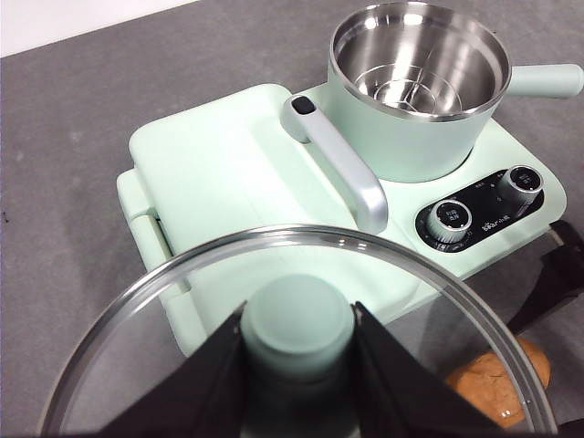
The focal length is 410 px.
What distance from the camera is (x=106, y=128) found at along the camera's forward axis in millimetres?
506

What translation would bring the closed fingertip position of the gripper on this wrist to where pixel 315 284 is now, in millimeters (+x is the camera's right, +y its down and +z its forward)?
(4, -12, -9)

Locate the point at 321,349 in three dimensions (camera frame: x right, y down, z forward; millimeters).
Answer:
(5, 31, 98)

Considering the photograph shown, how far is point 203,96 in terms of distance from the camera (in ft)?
1.764

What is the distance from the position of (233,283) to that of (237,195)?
0.169 m

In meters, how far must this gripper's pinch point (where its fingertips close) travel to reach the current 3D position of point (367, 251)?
0.074

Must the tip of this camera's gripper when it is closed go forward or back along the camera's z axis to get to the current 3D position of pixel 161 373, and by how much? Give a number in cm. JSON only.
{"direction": "forward", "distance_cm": 3.9}

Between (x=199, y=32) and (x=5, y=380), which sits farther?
(x=199, y=32)

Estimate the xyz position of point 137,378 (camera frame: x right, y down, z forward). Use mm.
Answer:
(-60, 59, 155)

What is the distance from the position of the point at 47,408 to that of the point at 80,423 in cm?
1.2

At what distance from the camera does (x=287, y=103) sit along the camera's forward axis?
36.2cm

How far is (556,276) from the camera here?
0.300 m

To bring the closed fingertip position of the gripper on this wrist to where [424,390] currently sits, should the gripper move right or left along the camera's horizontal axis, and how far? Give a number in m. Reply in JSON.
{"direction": "right", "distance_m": 0.022}

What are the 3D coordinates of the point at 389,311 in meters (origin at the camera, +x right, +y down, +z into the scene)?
(0.046, 0.047, 0.210)

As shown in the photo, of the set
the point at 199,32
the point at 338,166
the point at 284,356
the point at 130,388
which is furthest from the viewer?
the point at 199,32

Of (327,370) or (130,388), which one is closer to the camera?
(327,370)

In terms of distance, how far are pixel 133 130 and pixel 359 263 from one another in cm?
40.6

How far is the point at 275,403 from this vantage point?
0.349 ft

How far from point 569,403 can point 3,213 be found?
567mm

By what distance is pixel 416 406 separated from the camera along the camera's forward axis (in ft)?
0.236

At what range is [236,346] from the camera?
0.095m

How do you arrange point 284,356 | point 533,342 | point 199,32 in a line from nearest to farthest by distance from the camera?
point 284,356, point 533,342, point 199,32

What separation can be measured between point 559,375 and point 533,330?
0.041m

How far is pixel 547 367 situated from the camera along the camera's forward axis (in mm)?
332

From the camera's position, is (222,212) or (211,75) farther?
(211,75)

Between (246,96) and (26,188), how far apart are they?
0.265 metres

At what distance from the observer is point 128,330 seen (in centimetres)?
15.8
